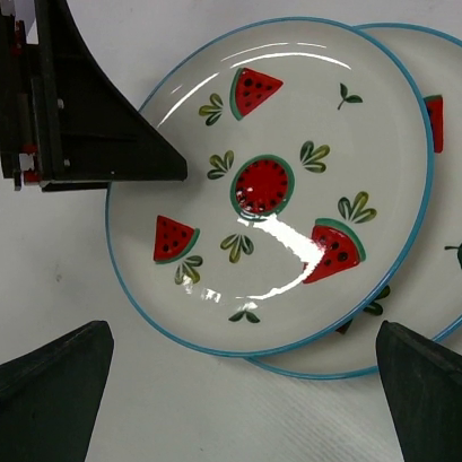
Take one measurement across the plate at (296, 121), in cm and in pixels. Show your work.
Physical span: about 20.1 cm
Edges: (206, 351), (338, 24)
Span in the image = sqrt((338 - 206)^2 + (351 - 24)^2) = 353 px
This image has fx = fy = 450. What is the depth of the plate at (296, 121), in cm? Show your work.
Distance = focal length * physical span / span in the image = 450 * 20.1 / 353 = 25.6 cm
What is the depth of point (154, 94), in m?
0.305
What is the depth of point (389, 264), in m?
0.228
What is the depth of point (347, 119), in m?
0.251
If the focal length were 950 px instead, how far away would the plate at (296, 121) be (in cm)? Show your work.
Distance = focal length * physical span / span in the image = 950 * 20.1 / 353 = 54.1 cm
